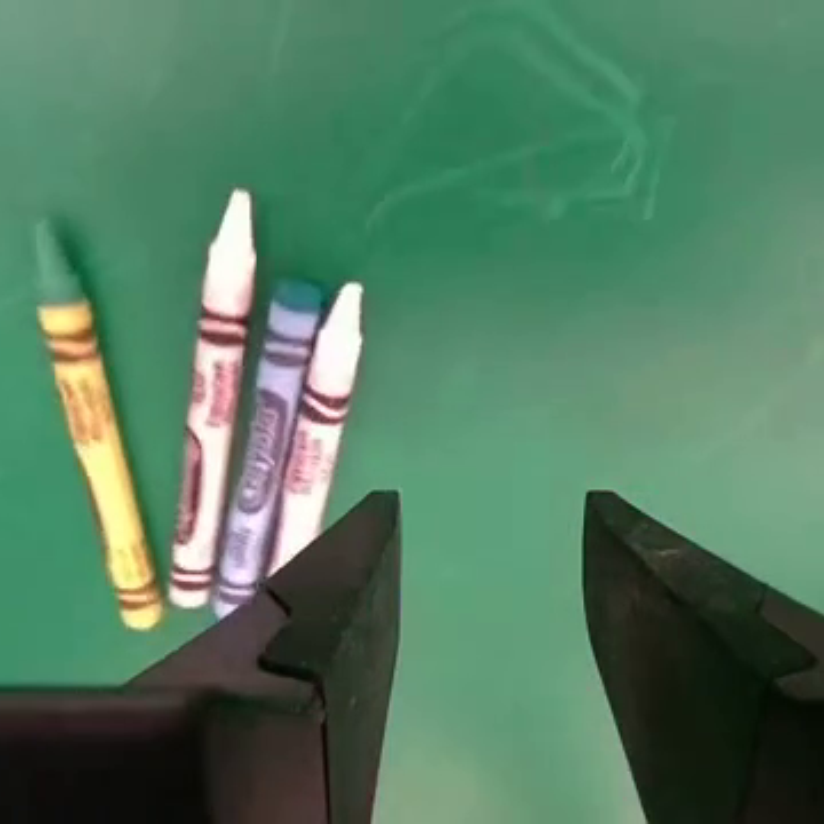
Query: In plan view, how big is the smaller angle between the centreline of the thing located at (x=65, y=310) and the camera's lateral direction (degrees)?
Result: 87
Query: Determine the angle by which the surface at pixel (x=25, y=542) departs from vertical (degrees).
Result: 90
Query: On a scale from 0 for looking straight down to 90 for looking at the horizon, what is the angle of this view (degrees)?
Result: 29
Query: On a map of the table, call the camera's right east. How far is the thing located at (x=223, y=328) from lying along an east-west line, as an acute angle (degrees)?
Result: 77
